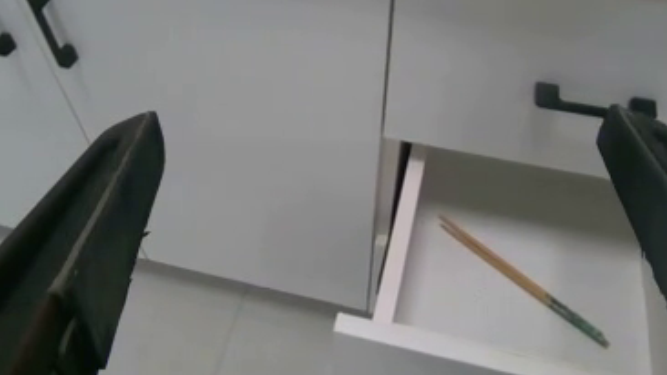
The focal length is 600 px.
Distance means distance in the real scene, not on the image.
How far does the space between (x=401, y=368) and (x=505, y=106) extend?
243 mm

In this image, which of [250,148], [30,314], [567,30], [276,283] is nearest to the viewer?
[30,314]

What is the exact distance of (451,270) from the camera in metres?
0.67

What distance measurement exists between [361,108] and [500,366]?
0.25m

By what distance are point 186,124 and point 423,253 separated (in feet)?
1.00

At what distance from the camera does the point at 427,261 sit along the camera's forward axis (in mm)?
679

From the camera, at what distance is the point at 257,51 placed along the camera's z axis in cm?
51.8

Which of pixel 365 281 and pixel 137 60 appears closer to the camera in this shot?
pixel 137 60

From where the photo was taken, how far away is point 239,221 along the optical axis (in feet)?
2.53

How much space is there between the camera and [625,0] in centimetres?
39.3

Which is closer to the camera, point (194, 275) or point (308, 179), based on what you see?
point (308, 179)

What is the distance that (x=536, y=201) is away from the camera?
0.75 m

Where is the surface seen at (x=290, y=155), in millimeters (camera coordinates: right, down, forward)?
(-47, -34, 631)

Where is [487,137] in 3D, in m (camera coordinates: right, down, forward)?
(0.140, -0.046, 0.536)

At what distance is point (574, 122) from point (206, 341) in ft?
2.28

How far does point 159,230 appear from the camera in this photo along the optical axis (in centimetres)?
84.3

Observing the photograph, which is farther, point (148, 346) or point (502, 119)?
point (148, 346)

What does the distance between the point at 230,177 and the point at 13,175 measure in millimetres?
352

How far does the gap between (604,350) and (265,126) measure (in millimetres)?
428

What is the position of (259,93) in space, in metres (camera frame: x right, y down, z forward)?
(-0.072, -0.090, 0.562)

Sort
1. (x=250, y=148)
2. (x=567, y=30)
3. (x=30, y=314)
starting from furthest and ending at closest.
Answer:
(x=250, y=148)
(x=567, y=30)
(x=30, y=314)

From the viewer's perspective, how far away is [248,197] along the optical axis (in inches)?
28.23

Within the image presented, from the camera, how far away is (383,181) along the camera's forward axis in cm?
63.2
